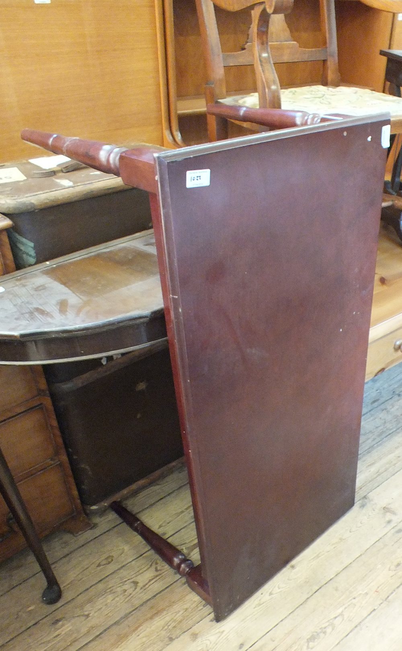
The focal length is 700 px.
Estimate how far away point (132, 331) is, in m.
1.489
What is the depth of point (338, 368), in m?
1.799
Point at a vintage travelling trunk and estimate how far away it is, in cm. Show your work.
Position in the image: (116, 419)
Edges: (106, 500), (122, 355)
Span in the image = sqrt((122 - 106)**2 + (500 - 355)**2) = 146 px
True span ~ 42.0 cm
Depth = focal length * true span / span in the image = 700 * 42.0 / 146 = 201.4 cm
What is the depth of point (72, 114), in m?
2.272
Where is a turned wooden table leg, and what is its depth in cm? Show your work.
Position in the image: (167, 551)
Edges: (112, 502), (211, 602)
Span in the image = sqrt((211 - 112)**2 + (602 - 502)**2) = 141 px
True span ~ 38.5 cm
Depth = focal length * true span / span in the image = 700 * 38.5 / 141 = 191.1 cm
